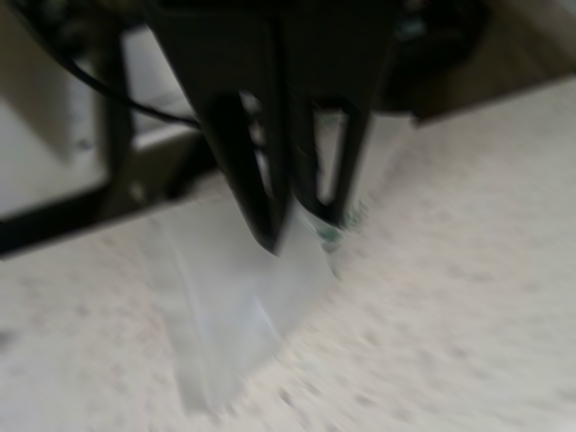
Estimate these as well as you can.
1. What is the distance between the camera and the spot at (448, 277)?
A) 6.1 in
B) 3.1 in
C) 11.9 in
A) 6.1 in
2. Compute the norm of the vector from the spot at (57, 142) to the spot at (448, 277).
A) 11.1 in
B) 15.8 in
A) 11.1 in
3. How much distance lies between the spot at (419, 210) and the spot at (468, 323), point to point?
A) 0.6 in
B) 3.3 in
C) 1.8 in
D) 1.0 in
C) 1.8 in
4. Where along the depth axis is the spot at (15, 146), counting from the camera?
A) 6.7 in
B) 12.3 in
B) 12.3 in
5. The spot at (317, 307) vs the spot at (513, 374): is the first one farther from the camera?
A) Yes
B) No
A) Yes
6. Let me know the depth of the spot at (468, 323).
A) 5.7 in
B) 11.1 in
A) 5.7 in
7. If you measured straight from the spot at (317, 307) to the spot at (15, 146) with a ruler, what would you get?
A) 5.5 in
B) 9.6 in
B) 9.6 in
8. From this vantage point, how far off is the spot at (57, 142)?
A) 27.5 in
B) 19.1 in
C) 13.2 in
C) 13.2 in
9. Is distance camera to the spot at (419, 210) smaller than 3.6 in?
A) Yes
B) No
B) No
